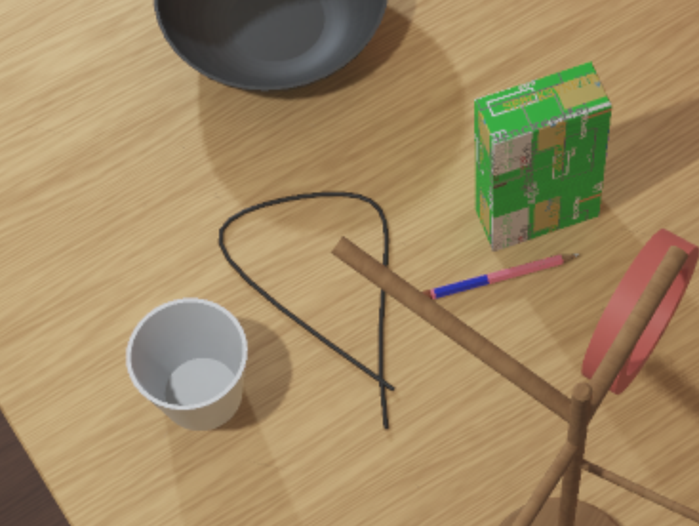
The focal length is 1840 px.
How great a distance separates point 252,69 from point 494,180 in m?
0.279

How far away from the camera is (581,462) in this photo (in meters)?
1.088

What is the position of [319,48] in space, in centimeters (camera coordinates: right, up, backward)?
(-2.5, 17.5, -151.4)

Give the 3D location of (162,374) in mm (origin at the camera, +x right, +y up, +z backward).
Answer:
(-140, -84, -1385)

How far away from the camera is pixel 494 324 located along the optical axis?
4.596 ft

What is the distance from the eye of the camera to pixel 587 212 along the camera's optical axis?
1.422m

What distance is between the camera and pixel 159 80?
151.7cm

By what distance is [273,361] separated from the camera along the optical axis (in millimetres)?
1400

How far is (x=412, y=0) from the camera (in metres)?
1.535

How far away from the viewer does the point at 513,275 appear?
1.411 meters

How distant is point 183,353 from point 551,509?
0.301 metres

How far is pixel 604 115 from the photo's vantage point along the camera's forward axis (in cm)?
129.3

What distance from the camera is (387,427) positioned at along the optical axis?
1.366m

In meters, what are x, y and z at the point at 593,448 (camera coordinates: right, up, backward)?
(0.181, -0.138, -1.351)
